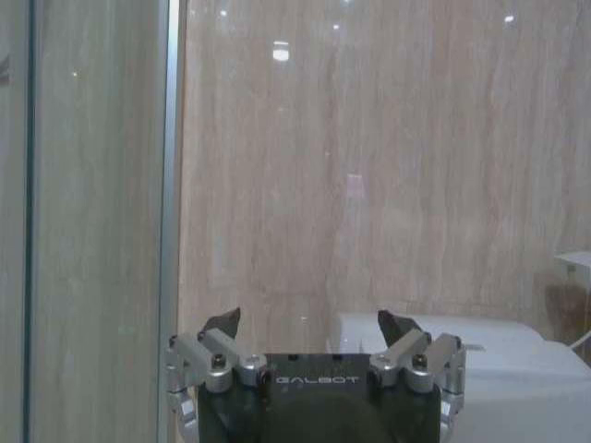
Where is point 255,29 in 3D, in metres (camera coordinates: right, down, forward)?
(-0.104, -0.351, 0.715)

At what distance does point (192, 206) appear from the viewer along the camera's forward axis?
700mm

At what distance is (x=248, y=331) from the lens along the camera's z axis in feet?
2.300

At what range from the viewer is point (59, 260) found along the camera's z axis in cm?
66.9

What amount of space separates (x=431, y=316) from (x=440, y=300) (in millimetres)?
71

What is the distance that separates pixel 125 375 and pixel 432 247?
743 millimetres

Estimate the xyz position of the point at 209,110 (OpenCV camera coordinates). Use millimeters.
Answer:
(-211, -205, 707)

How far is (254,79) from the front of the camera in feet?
2.344

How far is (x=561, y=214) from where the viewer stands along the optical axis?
0.742 m

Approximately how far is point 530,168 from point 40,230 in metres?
1.167

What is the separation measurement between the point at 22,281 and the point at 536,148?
1236mm

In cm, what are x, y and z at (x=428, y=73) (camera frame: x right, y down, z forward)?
(32.4, -28.4, 74.0)

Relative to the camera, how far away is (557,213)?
74.2cm

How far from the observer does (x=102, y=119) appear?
0.678 meters

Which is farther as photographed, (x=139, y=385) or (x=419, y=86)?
(x=419, y=86)

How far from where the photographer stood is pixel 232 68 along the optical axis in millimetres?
711

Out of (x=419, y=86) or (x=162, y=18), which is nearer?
(x=162, y=18)

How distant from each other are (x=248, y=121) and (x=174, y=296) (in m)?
0.353

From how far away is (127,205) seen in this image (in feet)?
2.249

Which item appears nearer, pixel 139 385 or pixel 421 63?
pixel 139 385

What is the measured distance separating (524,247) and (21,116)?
3.939 ft
